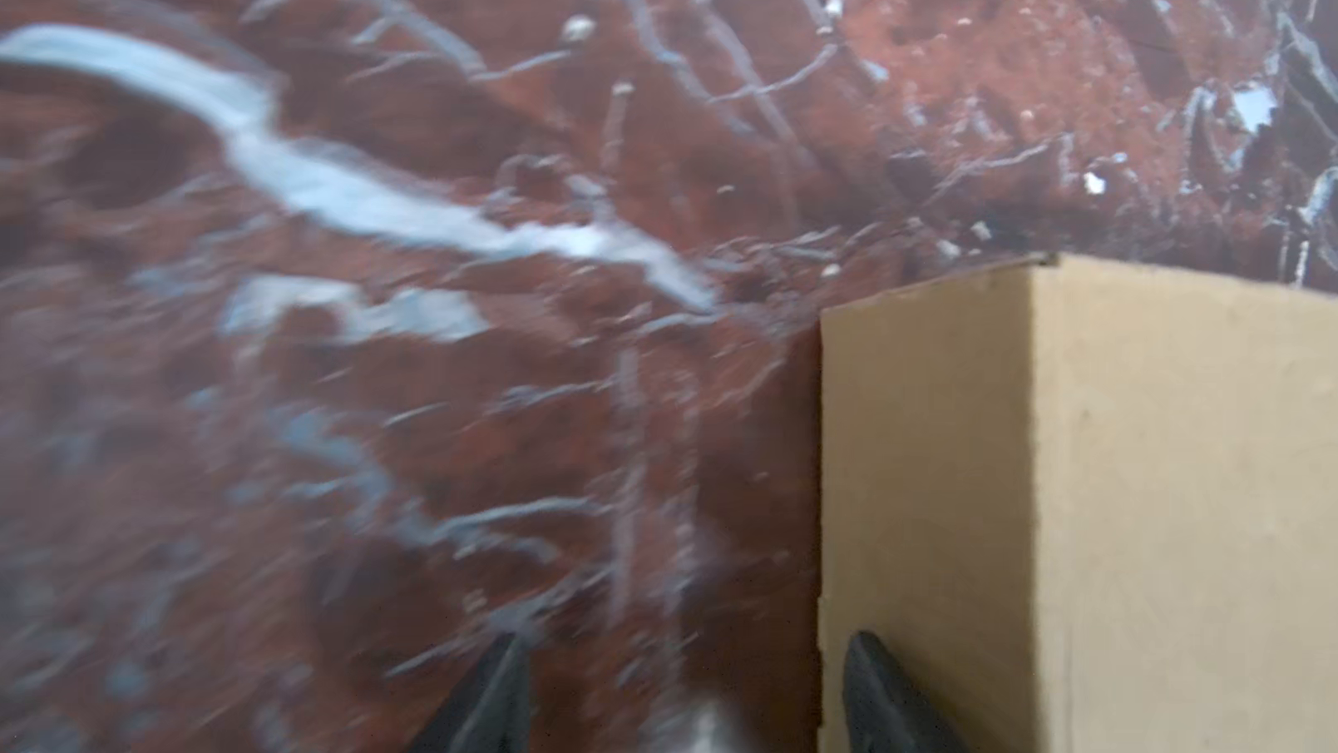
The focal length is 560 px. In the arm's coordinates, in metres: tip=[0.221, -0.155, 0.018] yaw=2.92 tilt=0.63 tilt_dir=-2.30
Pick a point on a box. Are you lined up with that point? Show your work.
Box: pixel (1158, 477)
Spot straight below the gripper: (659, 639)
Offset right in the picture ≈ 0.054 m
Offset up in the picture ≈ 0.033 m
Picture right, in the arm's axes = (cos(yaw), sin(yaw)) = (cos(2.92), sin(2.92)) = (-0.976, 0.220)
Picture up, in the arm's axes = (-sin(yaw), cos(yaw)) = (-0.220, -0.976)
Move = offset right × picture right + offset up × picture up = 0.054 × (-0.976, 0.220) + 0.033 × (-0.220, -0.976) = (-0.060, -0.020) m
Target = tip + move = (0.221, -0.155) + (-0.060, -0.020) = (0.161, -0.175) m
Length of the move = √((-0.060)² + (-0.020)²) = 0.063 m
Lined up (within 0.02 m)? 0.063 ≥ 0.02, so no
